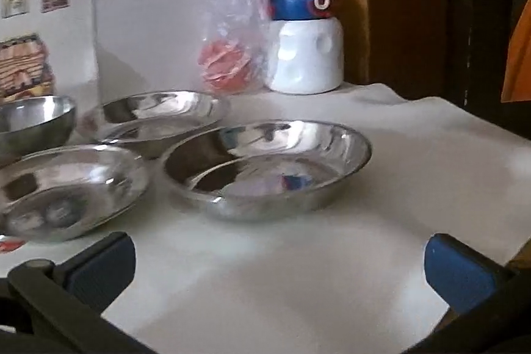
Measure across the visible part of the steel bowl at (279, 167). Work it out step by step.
True size ≈ 15.4 cm
Opposite edges: (166, 186), (371, 153)
Size in the image = √((371 - 166)² + (186 - 153)²) = 208 px
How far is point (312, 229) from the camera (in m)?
0.304
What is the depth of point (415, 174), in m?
0.372
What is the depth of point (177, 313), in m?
0.228
